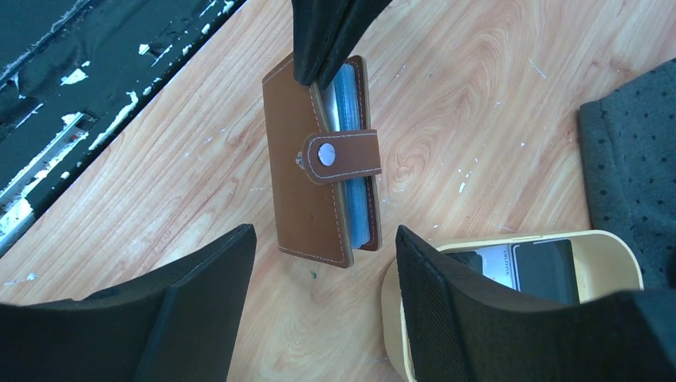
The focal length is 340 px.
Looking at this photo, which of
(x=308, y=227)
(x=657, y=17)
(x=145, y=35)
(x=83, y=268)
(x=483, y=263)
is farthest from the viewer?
(x=657, y=17)

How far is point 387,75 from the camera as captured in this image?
0.860 ft

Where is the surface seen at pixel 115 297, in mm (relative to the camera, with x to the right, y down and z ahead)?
(-47, 23, 72)

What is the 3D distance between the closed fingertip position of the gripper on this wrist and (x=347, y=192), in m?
0.024

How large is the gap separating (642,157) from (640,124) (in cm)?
2.8

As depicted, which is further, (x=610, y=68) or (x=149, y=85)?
(x=610, y=68)

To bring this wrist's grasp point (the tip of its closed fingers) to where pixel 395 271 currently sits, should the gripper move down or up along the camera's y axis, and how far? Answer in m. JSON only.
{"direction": "down", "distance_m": 0.035}

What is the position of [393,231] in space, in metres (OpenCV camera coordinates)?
(0.043, 0.031, 0.251)

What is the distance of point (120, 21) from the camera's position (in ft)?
0.723

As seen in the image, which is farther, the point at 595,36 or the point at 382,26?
the point at 595,36

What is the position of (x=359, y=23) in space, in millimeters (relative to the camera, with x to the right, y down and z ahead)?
(8, -56, 115)

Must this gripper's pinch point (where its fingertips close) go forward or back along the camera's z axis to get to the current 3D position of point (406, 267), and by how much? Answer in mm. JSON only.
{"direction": "back", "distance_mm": 39}

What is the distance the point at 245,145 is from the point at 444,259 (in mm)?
166

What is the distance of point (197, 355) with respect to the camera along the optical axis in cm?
8.5

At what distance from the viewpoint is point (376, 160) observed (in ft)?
0.515

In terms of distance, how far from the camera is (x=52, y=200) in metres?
0.203

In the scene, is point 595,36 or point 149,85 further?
point 595,36

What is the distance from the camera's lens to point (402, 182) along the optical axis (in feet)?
0.841

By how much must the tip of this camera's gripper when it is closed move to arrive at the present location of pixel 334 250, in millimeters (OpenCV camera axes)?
(6, 9, 8)

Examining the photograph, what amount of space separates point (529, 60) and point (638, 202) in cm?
15.5

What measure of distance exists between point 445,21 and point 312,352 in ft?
0.894

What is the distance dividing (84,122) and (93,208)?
0.177 feet

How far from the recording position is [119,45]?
21.9cm

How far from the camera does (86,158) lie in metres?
0.209

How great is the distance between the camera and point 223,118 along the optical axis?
0.230 m

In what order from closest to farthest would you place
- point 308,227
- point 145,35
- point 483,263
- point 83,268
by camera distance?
1. point 308,227
2. point 83,268
3. point 145,35
4. point 483,263

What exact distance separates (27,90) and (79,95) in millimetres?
27
